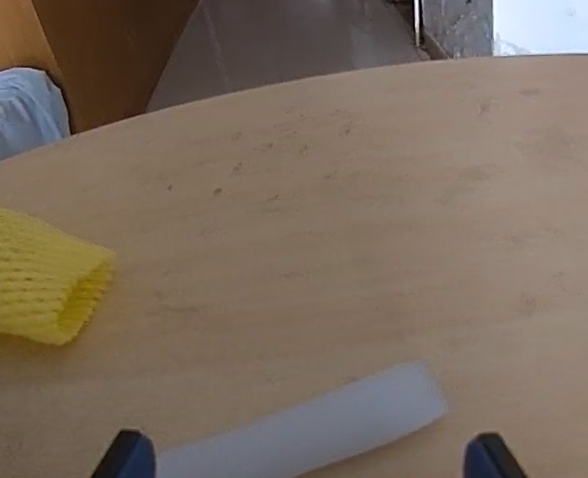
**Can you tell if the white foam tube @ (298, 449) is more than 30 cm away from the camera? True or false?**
false

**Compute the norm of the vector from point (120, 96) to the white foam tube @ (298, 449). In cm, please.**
They're about 196.1 cm apart.

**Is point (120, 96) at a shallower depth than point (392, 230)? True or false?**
false

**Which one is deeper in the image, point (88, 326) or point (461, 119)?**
point (461, 119)

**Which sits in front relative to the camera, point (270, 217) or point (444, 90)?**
point (270, 217)

